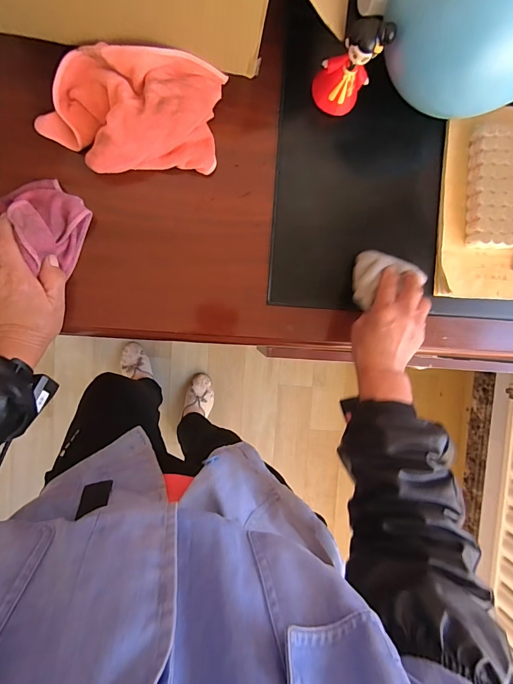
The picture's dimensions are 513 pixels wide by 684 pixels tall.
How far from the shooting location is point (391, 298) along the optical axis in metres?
0.429

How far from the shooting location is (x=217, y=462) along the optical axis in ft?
1.260

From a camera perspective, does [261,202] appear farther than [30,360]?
Yes

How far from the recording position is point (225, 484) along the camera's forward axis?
356 mm

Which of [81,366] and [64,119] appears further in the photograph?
[81,366]

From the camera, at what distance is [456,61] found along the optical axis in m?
0.369

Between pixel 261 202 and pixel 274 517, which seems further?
pixel 261 202

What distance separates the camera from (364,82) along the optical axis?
43.1 cm

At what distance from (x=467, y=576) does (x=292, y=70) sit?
59.7 centimetres

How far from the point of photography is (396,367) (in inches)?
16.49

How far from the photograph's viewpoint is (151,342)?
3.861ft

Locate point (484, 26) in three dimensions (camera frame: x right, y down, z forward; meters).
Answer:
(0.216, -0.299, 0.341)

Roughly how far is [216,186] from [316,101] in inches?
6.58

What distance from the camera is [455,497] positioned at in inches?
13.92

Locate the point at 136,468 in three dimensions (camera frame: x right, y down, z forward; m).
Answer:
(-0.136, 0.143, 0.407)

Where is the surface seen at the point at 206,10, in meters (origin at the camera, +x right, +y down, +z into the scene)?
(-0.050, -0.334, 0.362)

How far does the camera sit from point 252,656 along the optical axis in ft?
0.591

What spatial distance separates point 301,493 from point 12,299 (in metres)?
1.147

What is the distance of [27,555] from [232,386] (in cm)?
101.0

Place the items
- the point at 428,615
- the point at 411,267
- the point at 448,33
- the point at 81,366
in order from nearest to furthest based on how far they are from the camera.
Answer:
1. the point at 428,615
2. the point at 448,33
3. the point at 411,267
4. the point at 81,366

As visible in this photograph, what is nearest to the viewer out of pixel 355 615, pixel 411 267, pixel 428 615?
pixel 355 615

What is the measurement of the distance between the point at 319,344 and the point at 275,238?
167 mm

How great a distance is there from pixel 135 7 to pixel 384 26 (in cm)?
24.9
